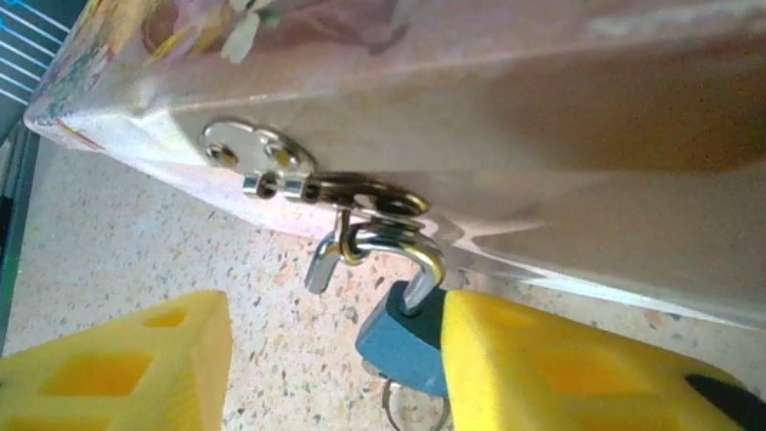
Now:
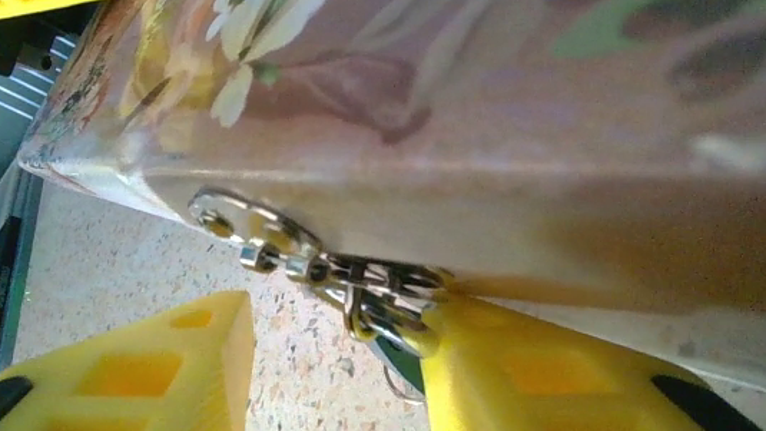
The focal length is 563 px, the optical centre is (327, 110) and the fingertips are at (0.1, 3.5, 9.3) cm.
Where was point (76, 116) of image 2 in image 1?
[85, 75]
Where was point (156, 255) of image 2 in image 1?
[156, 225]
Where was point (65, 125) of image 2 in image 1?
[73, 84]
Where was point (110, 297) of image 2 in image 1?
[109, 267]
